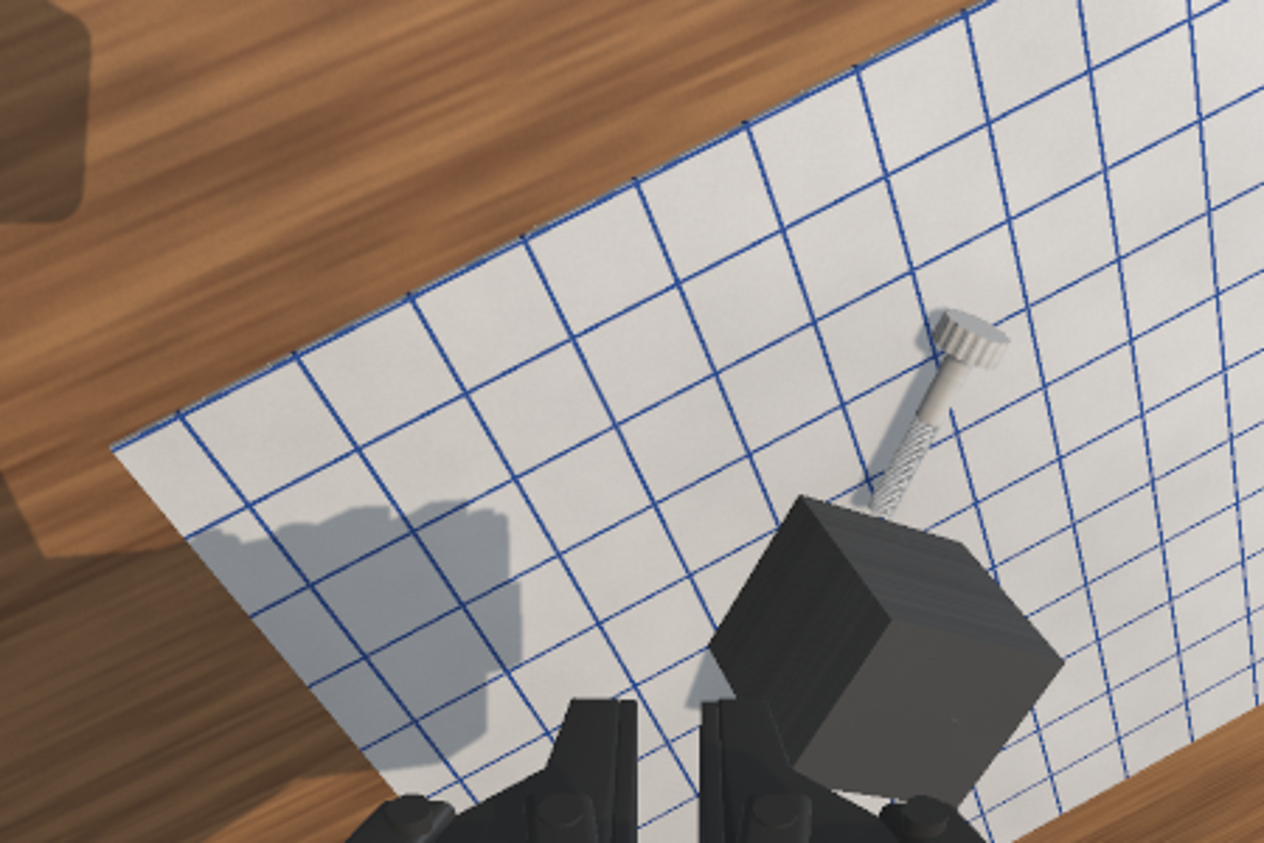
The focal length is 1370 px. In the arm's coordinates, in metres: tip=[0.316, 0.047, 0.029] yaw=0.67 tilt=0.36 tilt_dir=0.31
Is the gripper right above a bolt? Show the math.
Bolt: pixel (942, 389)
Spot straight below the gripper: (477, 368)
Gap right in the picture ≈ 0.089 m
Gap up in the picture ≈ -0.016 m
Picture right, in the arm's axes = (cos(yaw), sin(yaw)) = (cos(0.67), sin(0.67)) = (0.784, 0.621)
Picture up, in the arm's axes = (-sin(yaw), cos(yaw)) = (-0.621, 0.784)
Move = gap right · picture right + gap up · picture up = 0.089 · (0.784, 0.621) + (-0.016) · (-0.621, 0.784) = (0.080, 0.043) m
New position = tip + move = (0.316, 0.047) + (0.080, 0.043) = (0.396, 0.090) m
Length of the move = √(0.080² + 0.043²) = 0.091 m
Lined up (within 0.02 m)? 0.091 ≥ 0.02, so no
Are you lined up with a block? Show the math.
Block: pixel (883, 656)
Spot straight below the gripper: (477, 368)
Gap right in the picture ≈ 0.063 m
Gap up in the picture ≈ -0.050 m
Picture right, in the arm's axes = (cos(yaw), sin(yaw)) = (cos(0.67), sin(0.67)) = (0.784, 0.621)
Picture up, in the arm's axes = (-sin(yaw), cos(yaw)) = (-0.621, 0.784)
Move = gap right · picture right + gap up · picture up = 0.063 · (0.784, 0.621) + (-0.050) · (-0.621, 0.784) = (0.080, 0.000) m
New position = tip + move = (0.316, 0.047) + (0.080, 0.000) = (0.396, 0.047) m
Length of the move = √(0.080² + 0.000²) = 0.080 m
Lined up (within 0.02 m)? 0.080 ≥ 0.02, so no
